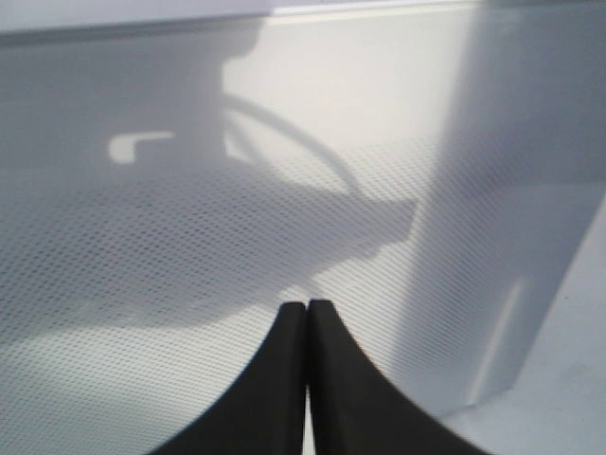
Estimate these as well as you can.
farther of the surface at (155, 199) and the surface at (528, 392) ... the surface at (528, 392)
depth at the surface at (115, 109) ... 139 mm
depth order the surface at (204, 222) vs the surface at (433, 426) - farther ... the surface at (204, 222)
